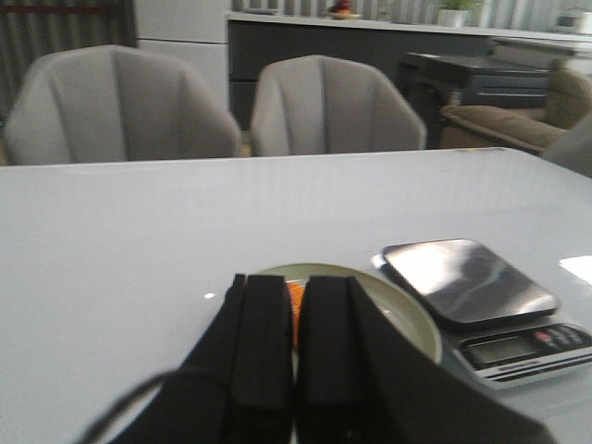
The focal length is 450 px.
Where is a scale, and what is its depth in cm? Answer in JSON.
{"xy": [498, 321], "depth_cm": 42.1}
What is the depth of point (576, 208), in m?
0.779
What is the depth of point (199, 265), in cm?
53.8
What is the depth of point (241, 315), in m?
0.094
